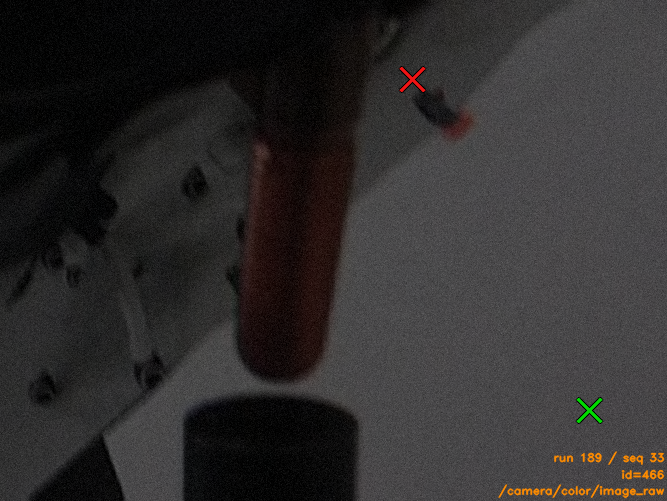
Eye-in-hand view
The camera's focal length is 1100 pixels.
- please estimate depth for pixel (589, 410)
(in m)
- 0.49 m
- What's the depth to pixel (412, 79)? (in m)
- 2.40 m
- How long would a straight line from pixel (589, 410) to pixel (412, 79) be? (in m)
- 1.96 m
